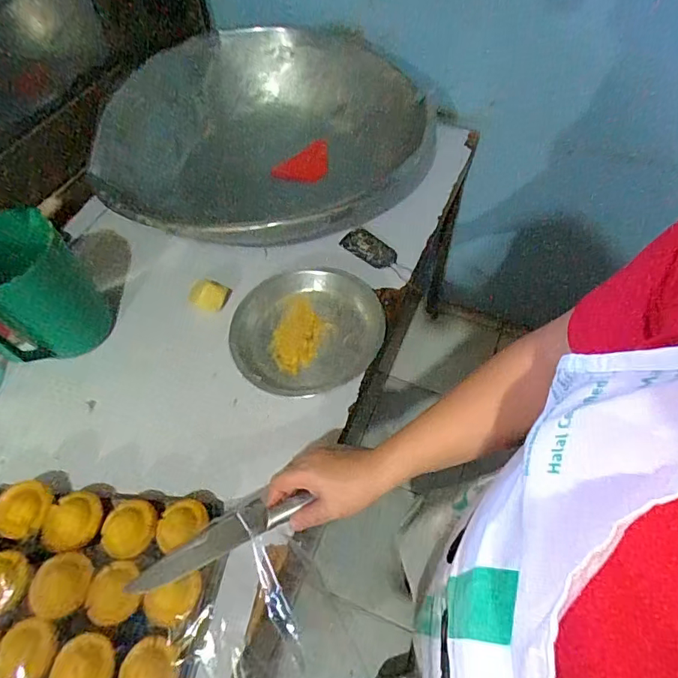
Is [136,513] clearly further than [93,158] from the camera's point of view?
No

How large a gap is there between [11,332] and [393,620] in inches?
40.16

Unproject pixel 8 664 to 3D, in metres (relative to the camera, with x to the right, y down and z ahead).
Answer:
(-0.342, 0.336, 0.546)

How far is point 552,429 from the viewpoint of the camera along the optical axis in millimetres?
255

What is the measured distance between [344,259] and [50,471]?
527 millimetres

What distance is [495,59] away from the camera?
64.4cm

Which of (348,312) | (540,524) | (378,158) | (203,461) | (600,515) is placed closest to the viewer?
(600,515)

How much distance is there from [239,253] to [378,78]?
421 millimetres

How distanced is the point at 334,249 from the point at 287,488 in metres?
0.439

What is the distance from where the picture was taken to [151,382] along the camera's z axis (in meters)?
0.762

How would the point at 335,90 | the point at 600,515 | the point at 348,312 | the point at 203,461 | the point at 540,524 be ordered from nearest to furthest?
the point at 600,515, the point at 540,524, the point at 203,461, the point at 348,312, the point at 335,90

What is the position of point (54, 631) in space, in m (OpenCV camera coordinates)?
(-0.304, 0.312, 0.558)

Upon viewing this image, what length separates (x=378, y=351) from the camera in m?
0.746

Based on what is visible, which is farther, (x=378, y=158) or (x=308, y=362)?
(x=378, y=158)

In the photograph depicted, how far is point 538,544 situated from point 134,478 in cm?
58.5

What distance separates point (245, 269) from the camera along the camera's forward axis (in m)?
0.830

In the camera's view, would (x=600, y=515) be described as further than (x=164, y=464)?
No

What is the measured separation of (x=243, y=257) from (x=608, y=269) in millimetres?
604

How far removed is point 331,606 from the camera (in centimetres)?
118.0

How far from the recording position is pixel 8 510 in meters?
0.600

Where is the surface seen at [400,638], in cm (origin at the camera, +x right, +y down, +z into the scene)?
(15.0, 69.4, 115.3)

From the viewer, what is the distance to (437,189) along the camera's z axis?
1.095 metres

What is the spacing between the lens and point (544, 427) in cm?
26.5
